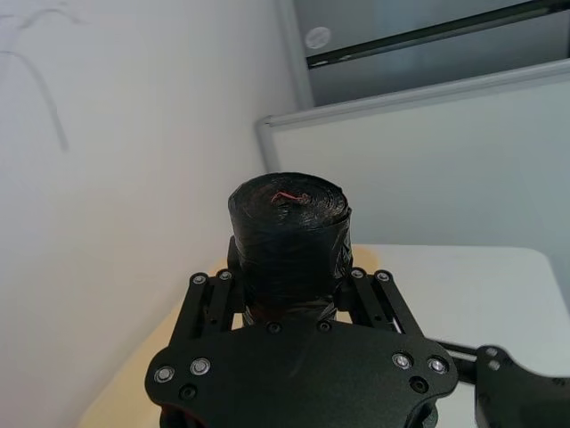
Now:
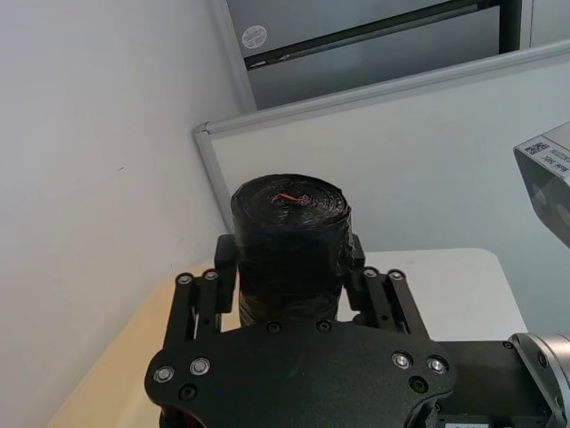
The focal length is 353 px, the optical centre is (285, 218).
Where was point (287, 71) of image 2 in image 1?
[346, 71]
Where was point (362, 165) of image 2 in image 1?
[414, 163]
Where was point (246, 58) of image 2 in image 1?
[308, 57]
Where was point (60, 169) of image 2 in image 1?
[147, 149]
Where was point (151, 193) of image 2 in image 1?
[217, 177]
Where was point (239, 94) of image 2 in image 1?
[298, 91]
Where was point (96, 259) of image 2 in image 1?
[170, 230]
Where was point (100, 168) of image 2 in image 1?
[178, 151]
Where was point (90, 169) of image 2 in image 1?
[170, 151]
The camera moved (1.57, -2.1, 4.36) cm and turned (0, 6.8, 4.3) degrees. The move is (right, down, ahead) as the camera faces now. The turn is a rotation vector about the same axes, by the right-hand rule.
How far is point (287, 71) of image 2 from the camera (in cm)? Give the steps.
In image 1: (346, 71)
Lens distortion: small
Without the rotation = (346, 71) rotated by (0, -6.8, -4.3) degrees = (293, 70)
Disparity in x = 293 - 287 = 6 px, too small to triangulate
Estimated depth ≈ 81.3 cm
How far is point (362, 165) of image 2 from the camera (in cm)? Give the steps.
In image 1: (414, 163)
Lens distortion: small
Without the rotation = (414, 163) rotated by (0, -6.8, -4.3) degrees = (364, 157)
Disparity in y = 157 - 165 = -8 px, too small to triangulate
Estimated depth ≈ 64.9 cm
